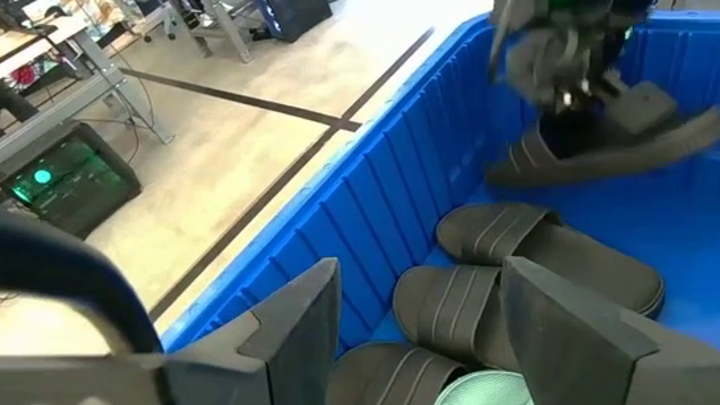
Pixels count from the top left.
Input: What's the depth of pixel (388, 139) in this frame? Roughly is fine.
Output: Maybe 41 cm.
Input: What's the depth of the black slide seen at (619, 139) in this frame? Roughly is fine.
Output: Maybe 34 cm.
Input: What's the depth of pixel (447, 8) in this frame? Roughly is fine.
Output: Maybe 284 cm.
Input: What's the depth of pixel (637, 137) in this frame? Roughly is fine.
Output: Maybe 33 cm.
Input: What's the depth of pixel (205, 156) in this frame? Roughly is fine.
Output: Maybe 257 cm.
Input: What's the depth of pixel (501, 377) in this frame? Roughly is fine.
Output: Maybe 33 cm.
